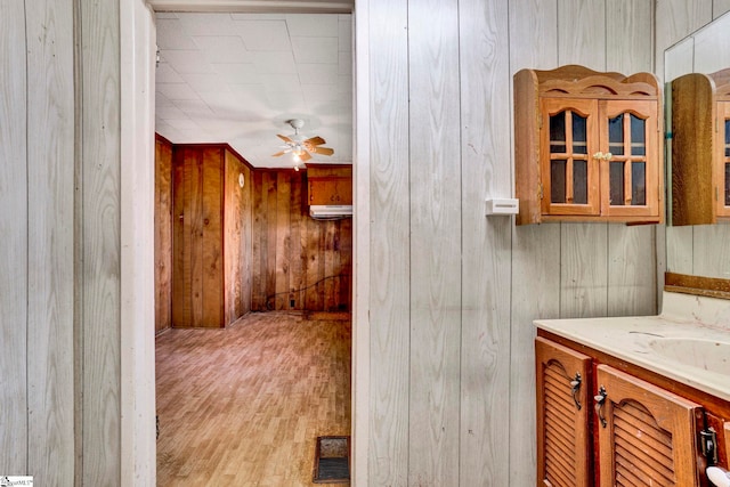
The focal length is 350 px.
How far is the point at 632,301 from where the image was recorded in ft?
5.01

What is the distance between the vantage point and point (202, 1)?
1.44 meters

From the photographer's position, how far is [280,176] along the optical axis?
6246 millimetres

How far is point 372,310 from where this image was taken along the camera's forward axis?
56.1 inches

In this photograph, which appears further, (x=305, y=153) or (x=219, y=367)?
(x=305, y=153)

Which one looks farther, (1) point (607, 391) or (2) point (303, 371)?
(2) point (303, 371)

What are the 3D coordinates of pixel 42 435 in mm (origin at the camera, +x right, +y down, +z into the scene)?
(-1106, 658, 1190)

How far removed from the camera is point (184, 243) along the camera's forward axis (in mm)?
4809

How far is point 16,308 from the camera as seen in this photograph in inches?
43.4

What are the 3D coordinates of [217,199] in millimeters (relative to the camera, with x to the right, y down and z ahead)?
(-2048, -617, 4809)

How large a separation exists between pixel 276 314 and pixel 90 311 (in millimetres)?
4646

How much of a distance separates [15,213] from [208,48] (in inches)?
67.1

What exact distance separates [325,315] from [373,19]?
4.96 meters

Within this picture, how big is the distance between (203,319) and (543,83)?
4787 mm

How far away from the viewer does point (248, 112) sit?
11.4 feet

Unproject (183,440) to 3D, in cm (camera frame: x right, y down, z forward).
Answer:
(-108, 117, 205)

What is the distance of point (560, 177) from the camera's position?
53.8 inches

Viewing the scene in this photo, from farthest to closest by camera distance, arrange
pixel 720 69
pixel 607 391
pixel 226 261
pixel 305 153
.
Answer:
pixel 226 261 → pixel 305 153 → pixel 720 69 → pixel 607 391

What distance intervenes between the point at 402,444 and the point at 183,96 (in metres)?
3.26

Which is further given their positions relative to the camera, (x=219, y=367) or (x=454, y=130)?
(x=219, y=367)

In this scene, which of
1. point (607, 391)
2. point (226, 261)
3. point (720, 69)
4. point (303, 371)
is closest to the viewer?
point (607, 391)

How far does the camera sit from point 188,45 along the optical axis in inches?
90.0

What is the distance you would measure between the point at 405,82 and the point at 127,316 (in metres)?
1.47
